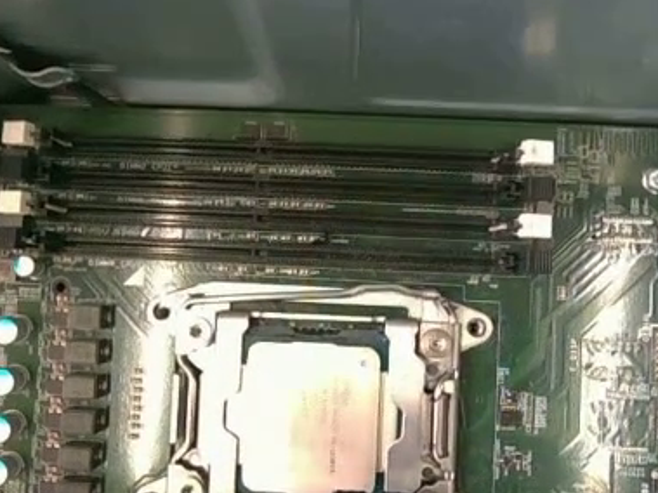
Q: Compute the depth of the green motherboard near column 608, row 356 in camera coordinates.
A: ~20.2 centimeters.
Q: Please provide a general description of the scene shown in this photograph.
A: The photograph shows part of a computer motherboard viewed from above, with a processor seated in a metal socket frame. Several long, dark memory slots run horizontally above the socket, and smaller electronic components are arranged around it. A smooth, greyish panel extends across the top of the view.
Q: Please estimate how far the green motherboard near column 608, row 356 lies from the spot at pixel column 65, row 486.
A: ~16.3 centimeters.
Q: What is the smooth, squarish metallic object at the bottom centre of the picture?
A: It is a computer processor (CPU).
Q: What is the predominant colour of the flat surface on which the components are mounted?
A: The surface is predominantly green.
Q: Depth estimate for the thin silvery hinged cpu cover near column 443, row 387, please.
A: ~19.7 centimeters.
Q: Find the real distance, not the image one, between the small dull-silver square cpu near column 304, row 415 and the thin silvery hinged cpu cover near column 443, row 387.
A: ~4.1 centimeters.
